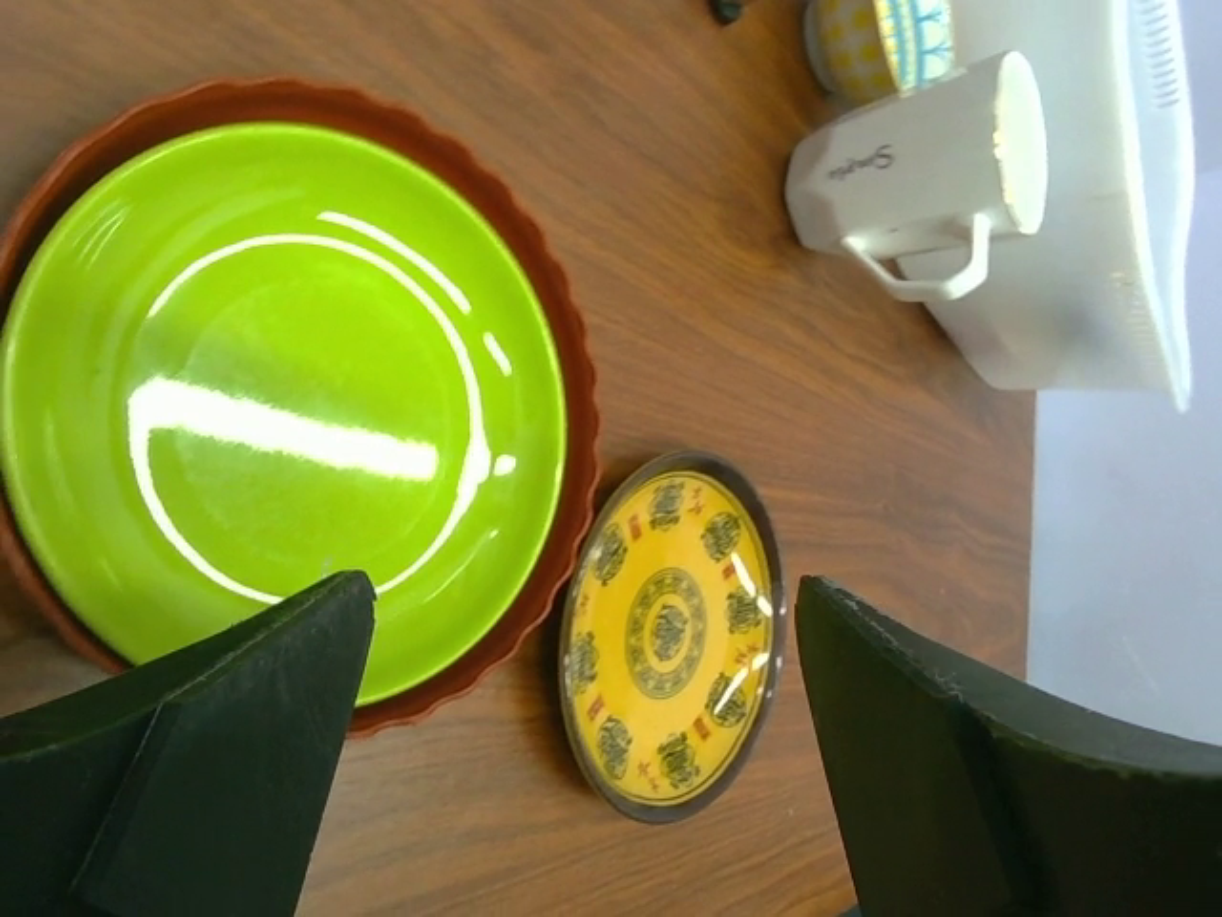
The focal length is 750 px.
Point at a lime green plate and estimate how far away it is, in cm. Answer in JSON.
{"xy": [281, 371], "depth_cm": 19.6}
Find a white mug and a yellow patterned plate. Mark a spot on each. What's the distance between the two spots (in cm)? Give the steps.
White mug: pixel (936, 167), depth: about 33.9 cm
Yellow patterned plate: pixel (673, 640), depth: about 32.1 cm
Gap across the image: about 24.5 cm
Depth gap = 33.9 - 32.1 = 1.8 cm
Straight-line distance = sqrt(gap across the image^2 + depth gap^2) = sqrt(24.5^2 + 1.8^2) = 24.6 cm
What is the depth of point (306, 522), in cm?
20.0
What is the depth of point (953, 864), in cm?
8.0
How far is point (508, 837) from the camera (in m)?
0.257
